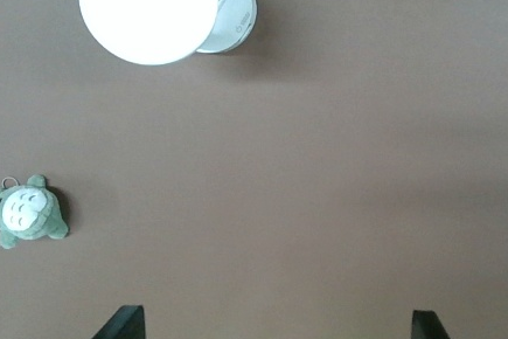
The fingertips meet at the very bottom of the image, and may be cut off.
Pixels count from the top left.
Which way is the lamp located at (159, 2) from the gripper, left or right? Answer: Left.
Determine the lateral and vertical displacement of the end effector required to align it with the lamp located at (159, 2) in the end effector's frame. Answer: Left 11.9 cm and up 18.2 cm.
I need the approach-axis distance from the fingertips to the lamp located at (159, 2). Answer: 24.4 cm.
